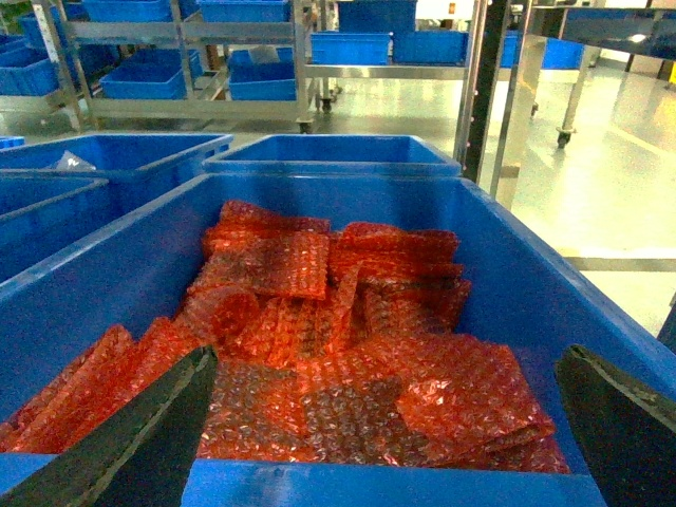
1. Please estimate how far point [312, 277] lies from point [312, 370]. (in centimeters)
13.9 cm
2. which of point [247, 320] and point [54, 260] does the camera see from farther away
point [247, 320]
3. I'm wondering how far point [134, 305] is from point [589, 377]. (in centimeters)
35.4 cm
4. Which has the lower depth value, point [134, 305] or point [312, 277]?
point [134, 305]
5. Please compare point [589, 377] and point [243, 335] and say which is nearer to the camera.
point [589, 377]
